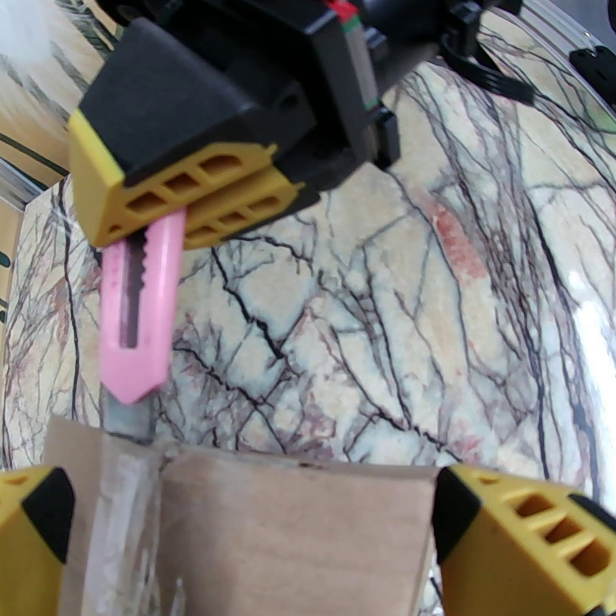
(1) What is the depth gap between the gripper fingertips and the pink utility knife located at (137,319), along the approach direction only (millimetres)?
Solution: 47
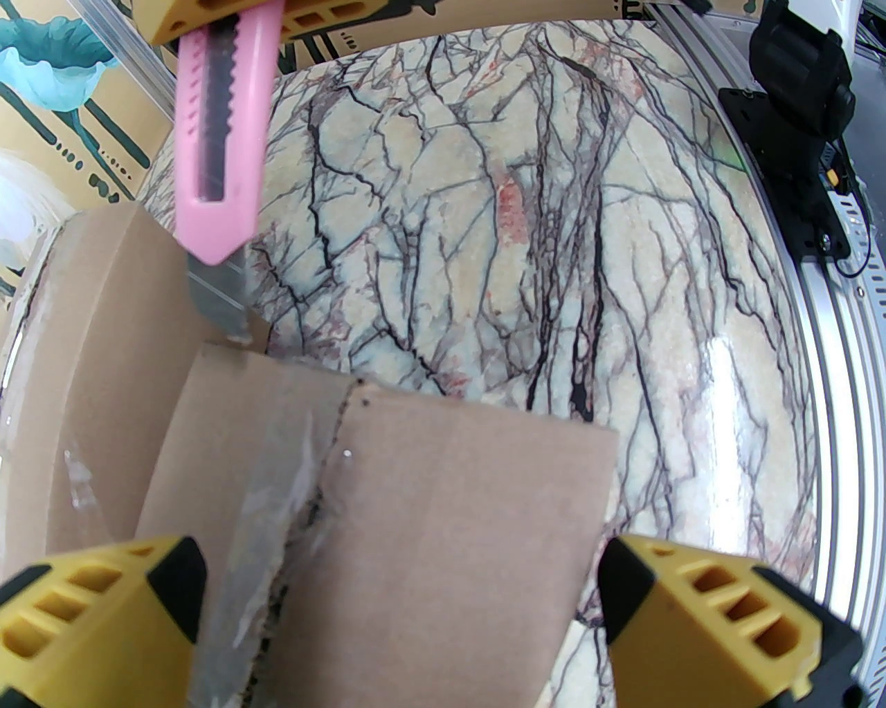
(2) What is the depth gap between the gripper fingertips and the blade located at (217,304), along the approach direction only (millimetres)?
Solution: 50
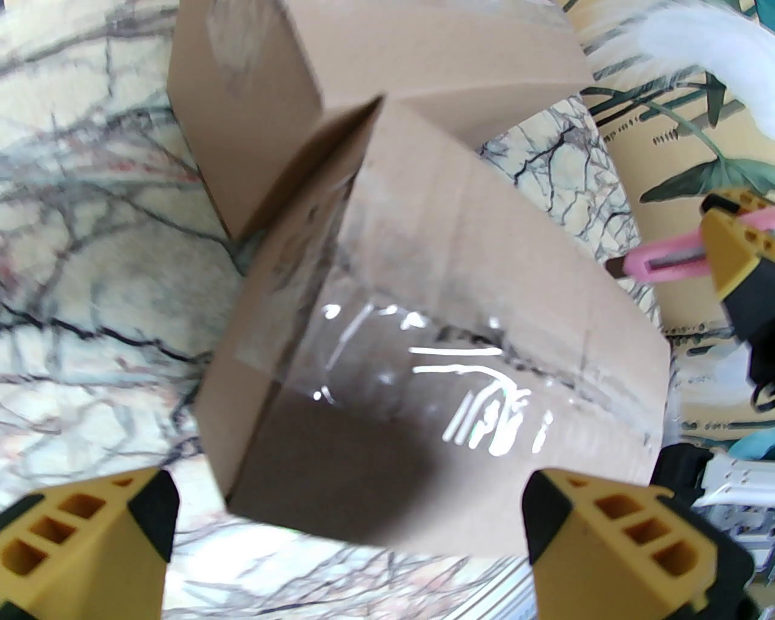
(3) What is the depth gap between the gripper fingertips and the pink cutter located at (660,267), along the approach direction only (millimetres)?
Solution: 95
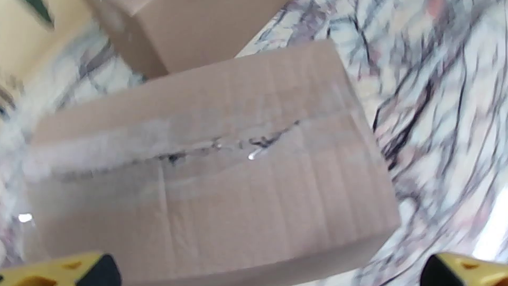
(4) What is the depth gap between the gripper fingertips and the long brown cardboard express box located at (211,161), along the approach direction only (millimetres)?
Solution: 92
